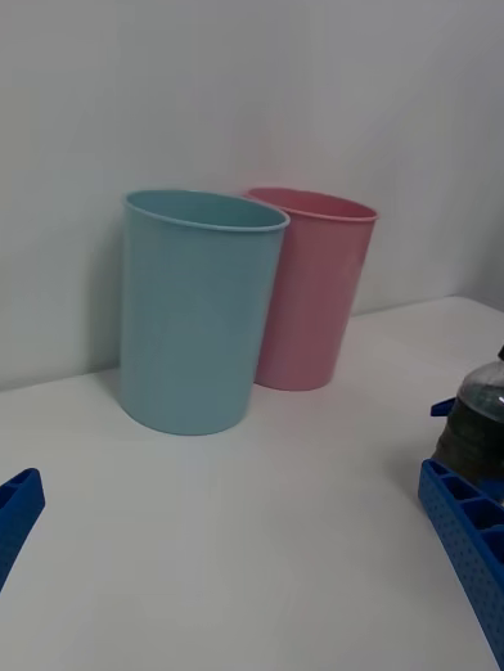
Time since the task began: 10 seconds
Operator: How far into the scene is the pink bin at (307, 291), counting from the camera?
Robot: 55.5 cm
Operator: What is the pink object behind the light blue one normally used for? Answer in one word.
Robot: Trash
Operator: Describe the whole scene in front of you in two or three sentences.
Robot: Two tapered, open-topped containers, one light blue and one pink, stand on a white surface against a pale wall. The light blue one is in front and partly hides the pink one. Blue gripper fingers show at the left and right edges, with a dark bottle partly in view on the right.
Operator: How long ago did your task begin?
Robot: The task began 10 seconds ago.
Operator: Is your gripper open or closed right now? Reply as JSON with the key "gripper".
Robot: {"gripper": "open"}
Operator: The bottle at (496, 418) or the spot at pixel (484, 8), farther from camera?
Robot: the spot at pixel (484, 8)
